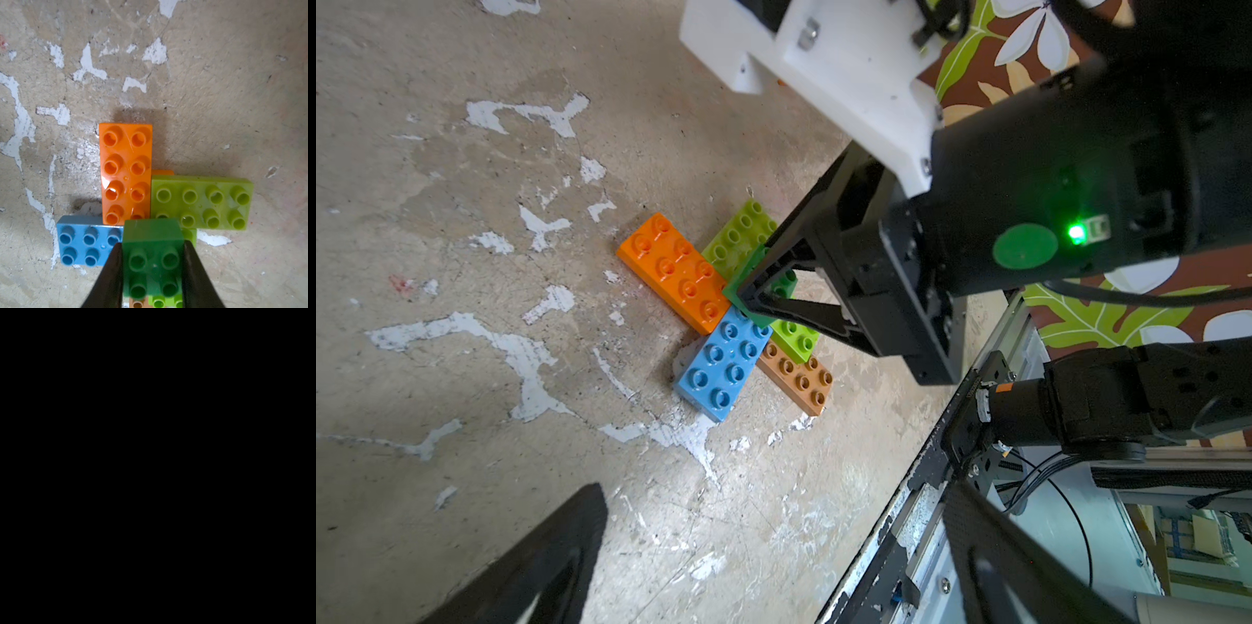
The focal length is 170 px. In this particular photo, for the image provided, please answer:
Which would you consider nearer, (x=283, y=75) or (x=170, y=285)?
(x=170, y=285)

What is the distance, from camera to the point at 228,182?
110mm

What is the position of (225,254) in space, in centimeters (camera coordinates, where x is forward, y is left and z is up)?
(14.4, -5.9, -7.7)

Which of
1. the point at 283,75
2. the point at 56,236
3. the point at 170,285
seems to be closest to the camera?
the point at 170,285

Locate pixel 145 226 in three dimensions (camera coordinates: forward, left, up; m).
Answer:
(0.099, 0.005, -0.039)

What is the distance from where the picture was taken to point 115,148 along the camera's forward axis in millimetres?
104

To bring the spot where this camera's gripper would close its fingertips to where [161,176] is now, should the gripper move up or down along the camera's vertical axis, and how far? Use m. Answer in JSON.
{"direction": "up", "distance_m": 0.037}

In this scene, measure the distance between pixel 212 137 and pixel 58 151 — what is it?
0.362ft

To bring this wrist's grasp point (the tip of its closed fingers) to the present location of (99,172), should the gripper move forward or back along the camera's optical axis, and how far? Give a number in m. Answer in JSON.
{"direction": "forward", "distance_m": 0.033}

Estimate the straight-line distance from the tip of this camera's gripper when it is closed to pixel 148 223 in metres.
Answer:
0.014

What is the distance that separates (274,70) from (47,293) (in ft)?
0.806

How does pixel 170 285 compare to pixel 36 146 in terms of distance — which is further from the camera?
pixel 36 146

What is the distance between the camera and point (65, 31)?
10.5 centimetres

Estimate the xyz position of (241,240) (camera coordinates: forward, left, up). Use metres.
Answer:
(0.141, -0.070, -0.065)

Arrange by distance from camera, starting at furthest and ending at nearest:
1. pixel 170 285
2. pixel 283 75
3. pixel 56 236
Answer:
pixel 56 236 → pixel 283 75 → pixel 170 285

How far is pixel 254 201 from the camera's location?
5.23 inches

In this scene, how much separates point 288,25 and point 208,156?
0.087 m

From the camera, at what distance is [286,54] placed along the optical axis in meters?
0.109

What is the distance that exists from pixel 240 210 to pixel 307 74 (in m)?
0.091

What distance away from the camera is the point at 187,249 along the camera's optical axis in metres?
0.086

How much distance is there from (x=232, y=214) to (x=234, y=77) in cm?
8.2

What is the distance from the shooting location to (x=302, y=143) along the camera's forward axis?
0.123m

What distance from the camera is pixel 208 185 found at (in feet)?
0.360

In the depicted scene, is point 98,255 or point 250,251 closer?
point 98,255

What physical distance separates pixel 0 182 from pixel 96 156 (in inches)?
3.09

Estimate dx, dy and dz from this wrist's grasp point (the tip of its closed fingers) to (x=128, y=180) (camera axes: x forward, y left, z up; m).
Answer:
(0.013, 0.014, 0.035)

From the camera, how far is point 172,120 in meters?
0.119
